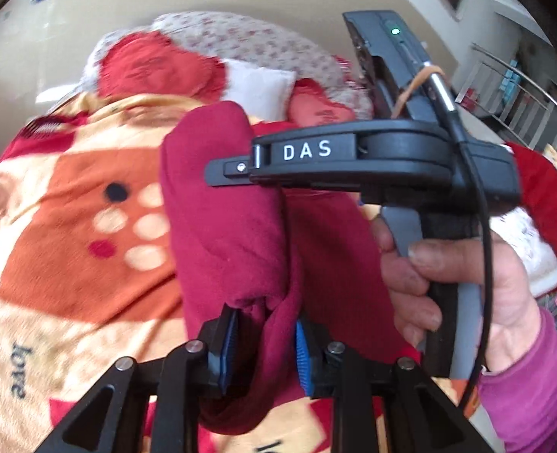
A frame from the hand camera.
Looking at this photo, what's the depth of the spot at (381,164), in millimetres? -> 69
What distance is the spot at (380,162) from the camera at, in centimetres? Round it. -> 7
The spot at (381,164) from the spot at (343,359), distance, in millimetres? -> 65
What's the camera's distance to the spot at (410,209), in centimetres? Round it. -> 11
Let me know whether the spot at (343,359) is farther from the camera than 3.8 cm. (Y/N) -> Y.
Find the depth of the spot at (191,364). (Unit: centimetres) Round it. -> 6
